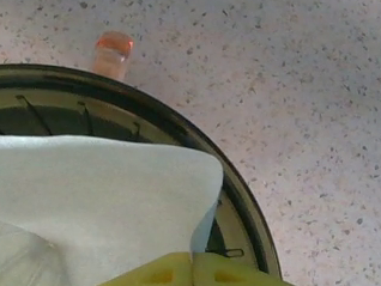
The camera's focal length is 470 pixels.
Q: how far the spot at pixel (141, 136) from the spot at pixel (255, 185)
(A) 18 centimeters (B) 32 centimeters
A: (A) 18 centimeters
Q: distance from camera to the spot at pixel (110, 95)?
(A) 16 centimeters (B) 6 centimeters (C) 9 centimeters (D) 26 centimeters
A: (C) 9 centimeters
Q: Depth estimate for the white coffee filter at (30, 195), please.
(A) 39 centimeters (B) 10 centimeters (C) 16 centimeters (D) 25 centimeters
A: (B) 10 centimeters
Q: Tell me the distance from the viewpoint to the spot at pixel (17, 196).
(A) 10 centimeters (B) 6 centimeters
A: (A) 10 centimeters
Q: Does the camera see the spot at pixel (255, 185) from a shorter distance than the spot at pixel (141, 136)?
(A) Yes (B) No
A: (B) No
Q: Distance of the spot at pixel (205, 187) from the lens?
(A) 15 centimeters (B) 6 centimeters (C) 9 centimeters
A: (C) 9 centimeters
Q: Calculate the distance from the spot at pixel (17, 196) to the spot at pixel (278, 80).
(A) 13 centimeters (B) 20 centimeters
A: (B) 20 centimeters
Q: Based on this photo, what's the distance between the spot at pixel (110, 95) and the white coffee filter at (30, 195)? No need to be exact.
A: 3 centimeters
